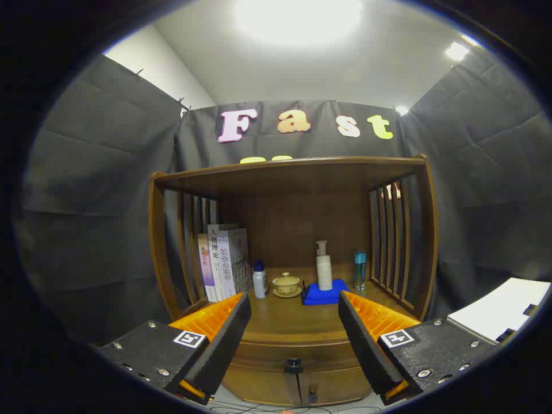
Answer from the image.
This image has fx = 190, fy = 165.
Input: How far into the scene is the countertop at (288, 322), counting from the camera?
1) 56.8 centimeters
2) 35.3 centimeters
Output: 2)
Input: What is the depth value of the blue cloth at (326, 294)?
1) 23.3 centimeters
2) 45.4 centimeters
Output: 2)
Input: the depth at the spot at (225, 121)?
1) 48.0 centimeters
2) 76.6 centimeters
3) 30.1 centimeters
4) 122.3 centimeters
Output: 4)
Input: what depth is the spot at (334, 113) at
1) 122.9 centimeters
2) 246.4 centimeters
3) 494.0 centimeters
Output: 1)
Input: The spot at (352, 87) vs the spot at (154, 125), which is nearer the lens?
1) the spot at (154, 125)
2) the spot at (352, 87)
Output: 1)
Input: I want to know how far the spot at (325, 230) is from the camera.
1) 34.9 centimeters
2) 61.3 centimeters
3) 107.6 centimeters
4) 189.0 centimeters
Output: 2)
